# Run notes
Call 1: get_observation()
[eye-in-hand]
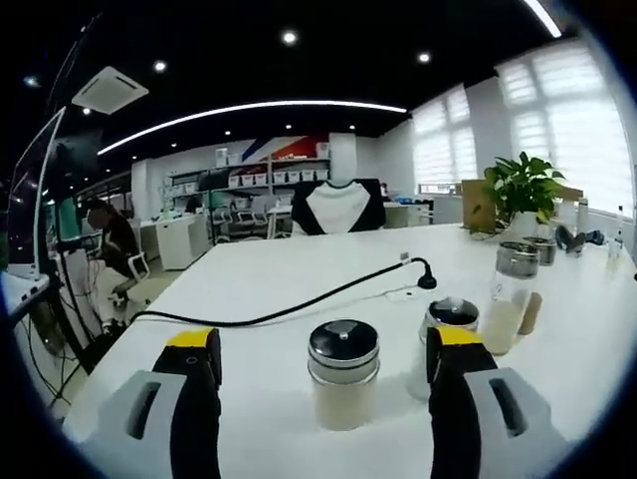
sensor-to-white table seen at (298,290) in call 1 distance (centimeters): 38.3
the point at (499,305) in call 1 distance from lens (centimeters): 15.1
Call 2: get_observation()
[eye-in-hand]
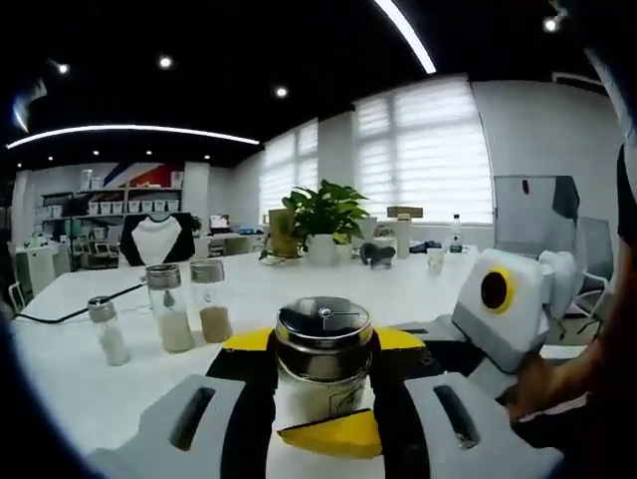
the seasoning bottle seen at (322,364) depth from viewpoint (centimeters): 7.7
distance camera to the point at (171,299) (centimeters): 21.5
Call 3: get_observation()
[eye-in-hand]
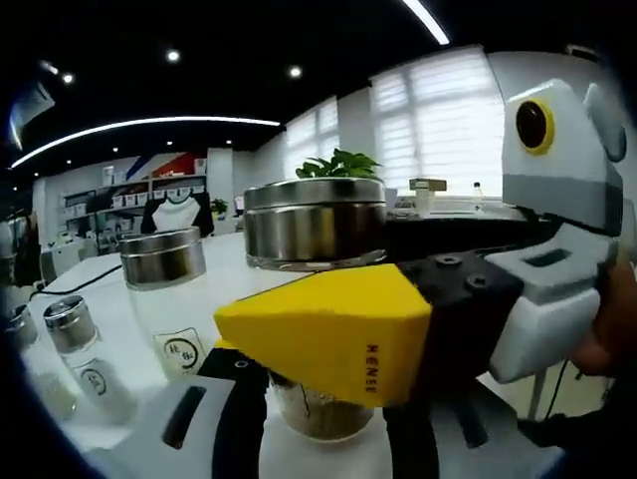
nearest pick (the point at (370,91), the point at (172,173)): point at (370,91)
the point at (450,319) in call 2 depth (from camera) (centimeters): 13.8
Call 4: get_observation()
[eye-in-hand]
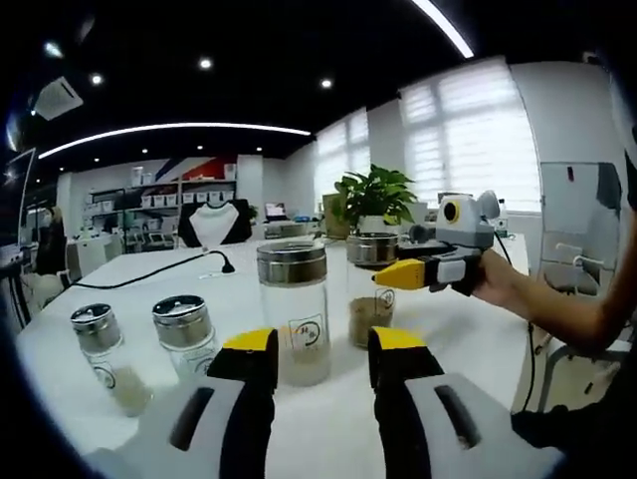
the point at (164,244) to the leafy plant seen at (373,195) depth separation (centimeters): 239.0
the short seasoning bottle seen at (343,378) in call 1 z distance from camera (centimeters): 9.9
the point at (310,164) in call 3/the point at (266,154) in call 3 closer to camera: point at (310,164) in call 3
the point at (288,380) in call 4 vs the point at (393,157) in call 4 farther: point at (393,157) in call 4
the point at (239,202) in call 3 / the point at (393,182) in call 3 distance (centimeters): 230.5
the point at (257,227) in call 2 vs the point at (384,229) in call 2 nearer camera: point at (384,229) in call 2
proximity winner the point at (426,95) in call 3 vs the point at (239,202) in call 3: point at (426,95) in call 3
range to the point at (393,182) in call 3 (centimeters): 242.4
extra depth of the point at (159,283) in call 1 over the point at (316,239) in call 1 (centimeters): 128.7
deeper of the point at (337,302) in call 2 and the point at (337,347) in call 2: point at (337,302) in call 2
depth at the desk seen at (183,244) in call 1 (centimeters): 258.2
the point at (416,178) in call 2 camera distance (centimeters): 214.5
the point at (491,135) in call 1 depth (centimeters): 182.5
